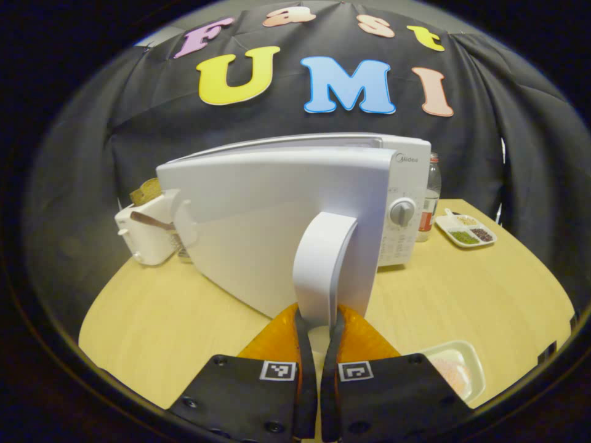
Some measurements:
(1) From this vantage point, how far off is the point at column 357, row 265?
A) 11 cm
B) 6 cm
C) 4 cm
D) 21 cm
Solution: A) 11 cm
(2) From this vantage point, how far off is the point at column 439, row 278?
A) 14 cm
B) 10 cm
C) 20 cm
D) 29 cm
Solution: D) 29 cm
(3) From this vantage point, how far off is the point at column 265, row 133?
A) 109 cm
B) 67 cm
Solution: B) 67 cm
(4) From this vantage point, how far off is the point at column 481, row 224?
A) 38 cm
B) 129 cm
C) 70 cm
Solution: A) 38 cm
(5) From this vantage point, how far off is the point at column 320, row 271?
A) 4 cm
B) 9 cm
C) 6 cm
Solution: B) 9 cm
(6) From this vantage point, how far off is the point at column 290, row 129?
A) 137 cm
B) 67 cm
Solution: B) 67 cm
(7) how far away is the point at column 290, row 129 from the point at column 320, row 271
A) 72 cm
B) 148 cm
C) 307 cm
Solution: A) 72 cm
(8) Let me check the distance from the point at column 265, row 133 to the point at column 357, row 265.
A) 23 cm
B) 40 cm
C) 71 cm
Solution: C) 71 cm
